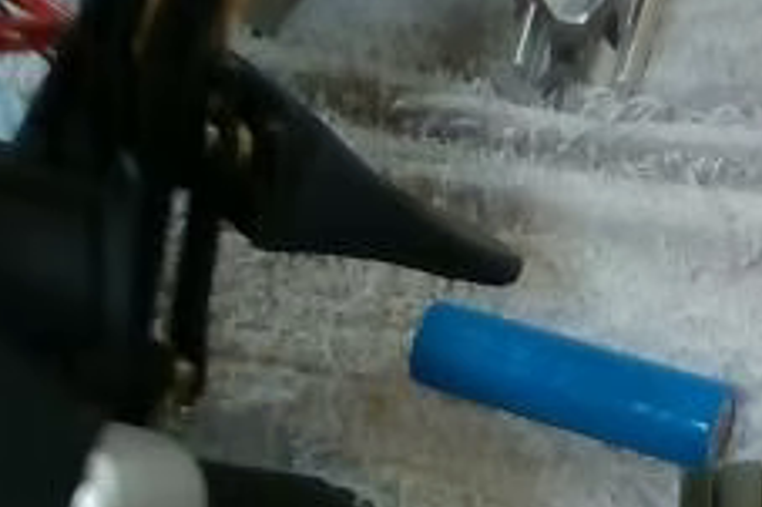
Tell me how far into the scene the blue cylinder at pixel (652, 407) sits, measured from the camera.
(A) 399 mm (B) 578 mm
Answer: (A)
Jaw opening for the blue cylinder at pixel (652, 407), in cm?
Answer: 1.7 cm.
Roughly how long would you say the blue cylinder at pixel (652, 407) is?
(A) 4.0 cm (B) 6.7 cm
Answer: (B)
